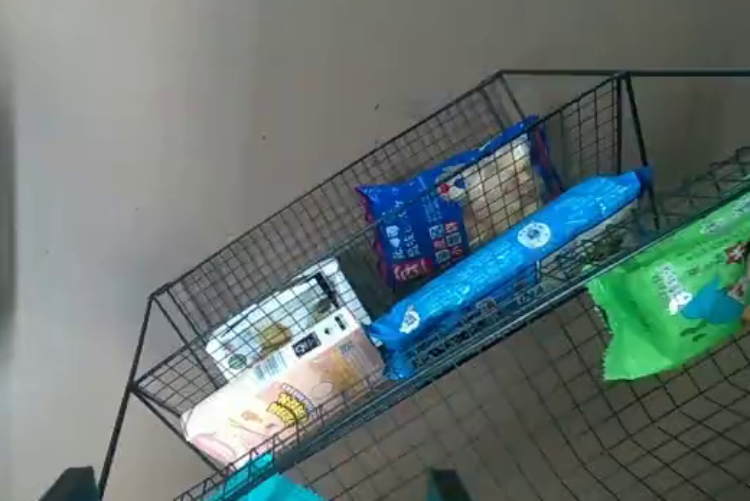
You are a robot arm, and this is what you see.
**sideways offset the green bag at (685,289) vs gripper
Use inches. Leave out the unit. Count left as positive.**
-6.3

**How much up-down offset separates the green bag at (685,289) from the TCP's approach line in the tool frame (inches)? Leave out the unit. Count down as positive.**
-1.7

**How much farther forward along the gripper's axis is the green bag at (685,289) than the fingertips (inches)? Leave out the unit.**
2.5

